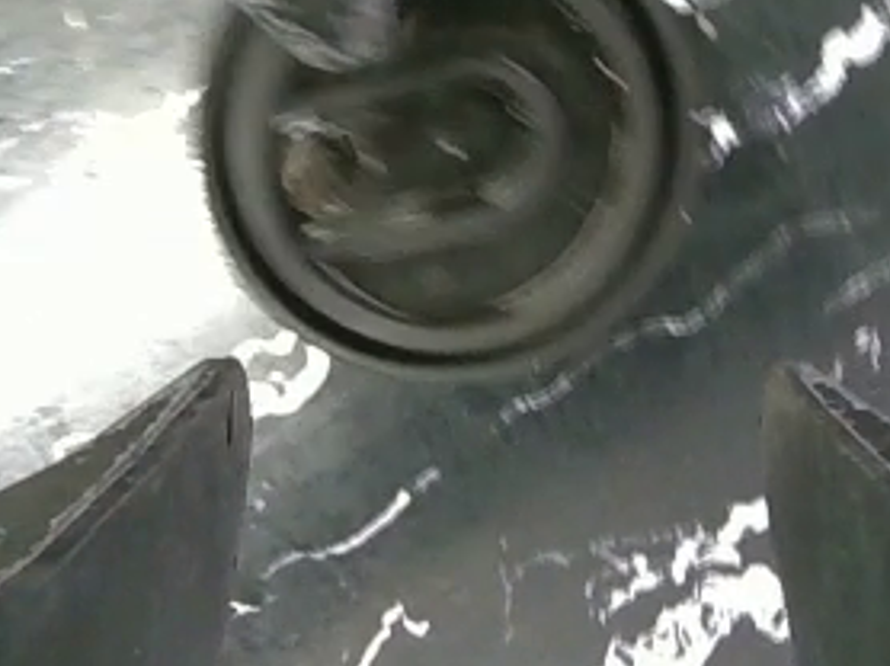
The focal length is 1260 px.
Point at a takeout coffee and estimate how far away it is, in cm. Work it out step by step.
Location: (443, 132)
Endpoints: (247, 286), (658, 20)
Size in the image = sqrt((658 - 247)^2 + (286 - 20)^2) = 490 px
Real size ≈ 8.4 cm
Depth = focal length * real size / size in the image = 1260 * 8.4 / 490 = 21.6 cm
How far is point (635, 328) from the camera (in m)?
0.33
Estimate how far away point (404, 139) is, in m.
0.21
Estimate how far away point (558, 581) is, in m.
0.34
